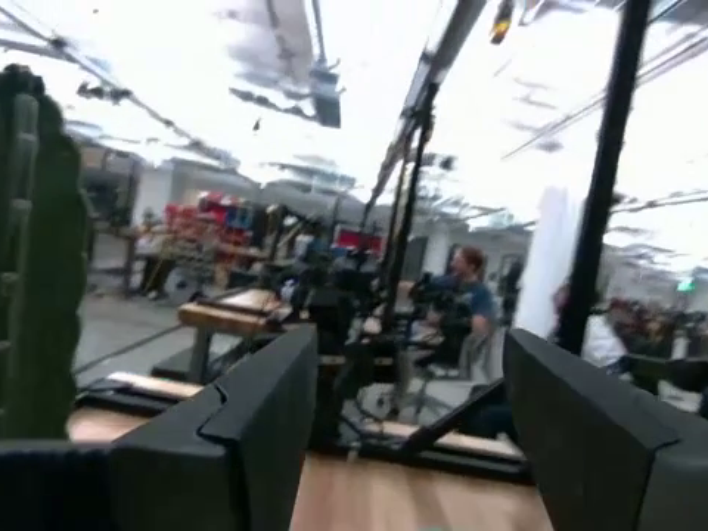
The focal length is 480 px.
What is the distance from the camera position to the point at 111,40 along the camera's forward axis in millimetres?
4874

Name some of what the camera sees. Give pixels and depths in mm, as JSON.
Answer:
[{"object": "green cactus", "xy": [2, 251], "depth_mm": 224}]

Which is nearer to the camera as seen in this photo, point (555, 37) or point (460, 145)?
point (555, 37)

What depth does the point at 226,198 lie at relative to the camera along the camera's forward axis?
18.192 feet

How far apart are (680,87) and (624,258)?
159.6 centimetres

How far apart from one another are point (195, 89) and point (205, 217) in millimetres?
1465

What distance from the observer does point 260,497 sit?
0.229ft

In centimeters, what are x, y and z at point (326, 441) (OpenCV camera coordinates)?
(-4.2, 27.6, 74.6)

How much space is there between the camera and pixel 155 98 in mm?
5603

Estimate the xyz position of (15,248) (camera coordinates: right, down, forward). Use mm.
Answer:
(-157, -8, 226)

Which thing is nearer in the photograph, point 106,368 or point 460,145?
point 106,368

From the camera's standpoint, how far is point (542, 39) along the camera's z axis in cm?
331.6

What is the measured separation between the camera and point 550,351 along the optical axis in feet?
0.295

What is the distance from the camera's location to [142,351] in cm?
403.2

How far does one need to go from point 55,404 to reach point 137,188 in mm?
5953

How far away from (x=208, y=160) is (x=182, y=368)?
3.829 m

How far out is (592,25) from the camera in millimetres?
3101

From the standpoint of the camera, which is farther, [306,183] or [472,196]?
[306,183]
